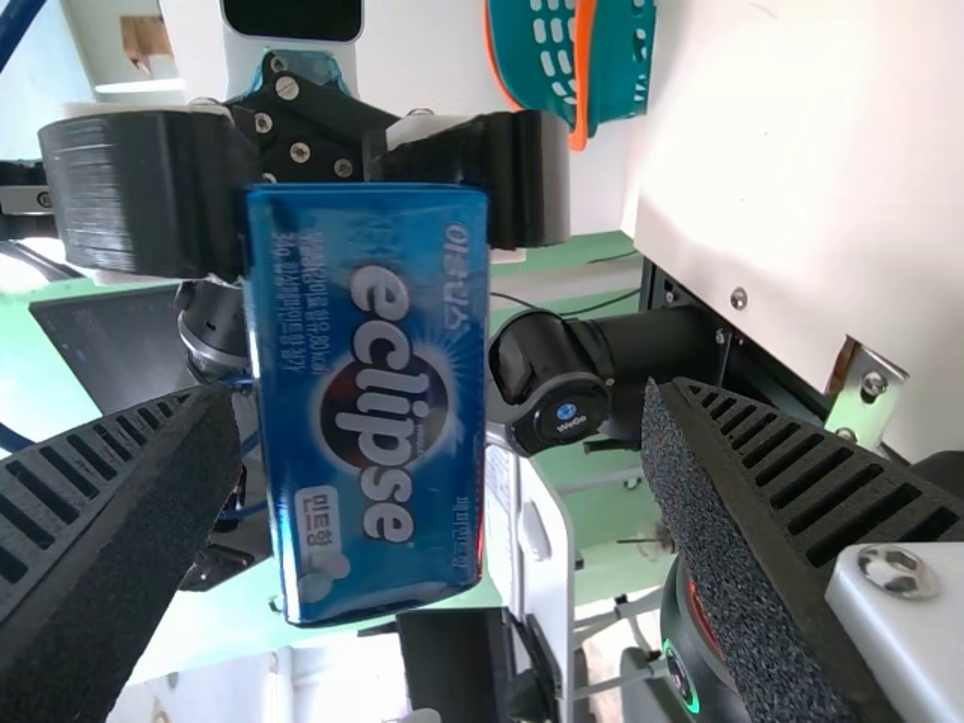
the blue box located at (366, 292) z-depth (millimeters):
86
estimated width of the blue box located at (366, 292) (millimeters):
36
